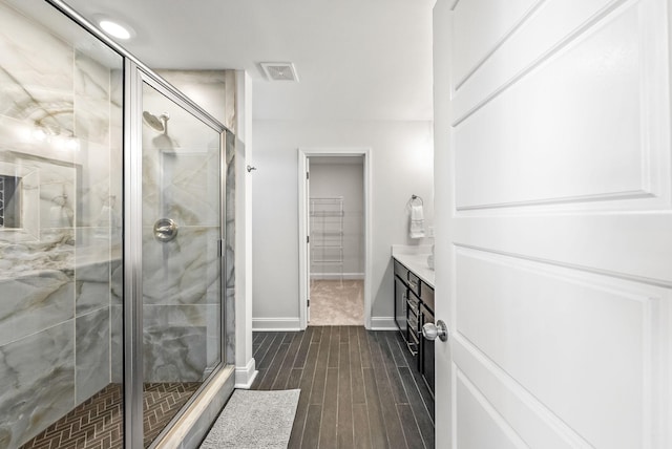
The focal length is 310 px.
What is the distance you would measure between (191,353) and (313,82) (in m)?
2.24

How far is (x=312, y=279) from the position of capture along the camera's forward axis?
6465mm

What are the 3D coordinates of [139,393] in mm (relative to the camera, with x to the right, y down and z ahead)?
(-918, 790, 1453)

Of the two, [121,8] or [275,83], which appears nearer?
[121,8]

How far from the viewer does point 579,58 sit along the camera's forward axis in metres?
0.48

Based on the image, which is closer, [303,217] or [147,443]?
[147,443]

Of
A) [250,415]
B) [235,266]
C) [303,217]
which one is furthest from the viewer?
[303,217]

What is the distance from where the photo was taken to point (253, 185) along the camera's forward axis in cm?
355

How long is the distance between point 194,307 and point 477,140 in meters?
2.06

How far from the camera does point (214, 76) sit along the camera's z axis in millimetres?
2385

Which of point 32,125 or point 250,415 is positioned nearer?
point 32,125

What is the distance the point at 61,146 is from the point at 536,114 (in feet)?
6.98

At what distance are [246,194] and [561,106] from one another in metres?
2.17

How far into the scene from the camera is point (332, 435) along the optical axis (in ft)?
6.01

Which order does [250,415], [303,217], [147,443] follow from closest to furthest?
[147,443] → [250,415] → [303,217]

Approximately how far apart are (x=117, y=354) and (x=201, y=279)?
76 centimetres

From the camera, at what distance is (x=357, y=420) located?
77.7 inches

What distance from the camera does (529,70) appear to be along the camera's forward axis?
60 centimetres

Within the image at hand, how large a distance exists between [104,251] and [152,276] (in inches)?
10.3

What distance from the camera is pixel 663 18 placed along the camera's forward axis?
1.18 feet

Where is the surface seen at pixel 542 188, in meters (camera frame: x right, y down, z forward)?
(0.37, -0.07, 0.56)

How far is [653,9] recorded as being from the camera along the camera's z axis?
369 mm

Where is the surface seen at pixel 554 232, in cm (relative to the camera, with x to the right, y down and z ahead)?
(37, 1, 53)
